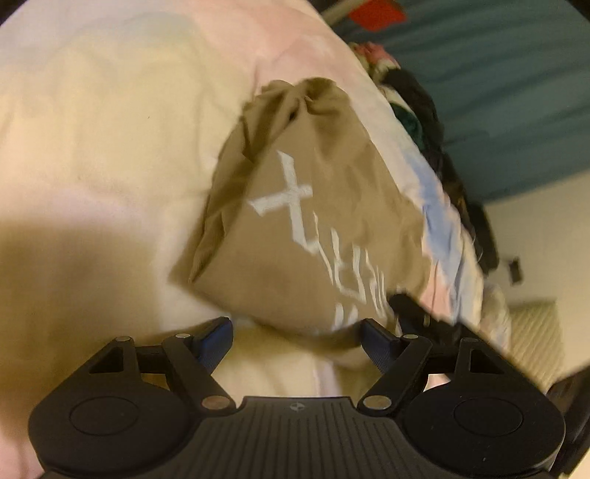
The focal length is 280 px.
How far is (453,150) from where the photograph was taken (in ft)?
5.15

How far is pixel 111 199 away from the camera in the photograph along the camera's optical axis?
0.11 m

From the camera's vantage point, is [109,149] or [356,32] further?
[356,32]

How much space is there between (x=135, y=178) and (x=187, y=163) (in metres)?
0.04

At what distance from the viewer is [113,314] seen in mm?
100

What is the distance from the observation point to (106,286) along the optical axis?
0.10 meters

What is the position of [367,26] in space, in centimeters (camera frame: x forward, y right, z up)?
(84.0, 28.1, 96.7)

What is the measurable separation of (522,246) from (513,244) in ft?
0.25

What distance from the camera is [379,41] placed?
3.741 feet

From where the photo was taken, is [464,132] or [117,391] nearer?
[117,391]

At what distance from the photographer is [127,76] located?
124 millimetres

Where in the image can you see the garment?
[313,221]

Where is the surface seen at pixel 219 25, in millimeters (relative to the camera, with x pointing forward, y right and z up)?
(209, -90, 247)

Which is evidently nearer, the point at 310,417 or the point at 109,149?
the point at 310,417

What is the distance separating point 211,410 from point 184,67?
229mm

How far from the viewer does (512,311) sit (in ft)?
4.20

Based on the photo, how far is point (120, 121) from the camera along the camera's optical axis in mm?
119

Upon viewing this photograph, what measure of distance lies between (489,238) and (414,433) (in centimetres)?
200.6
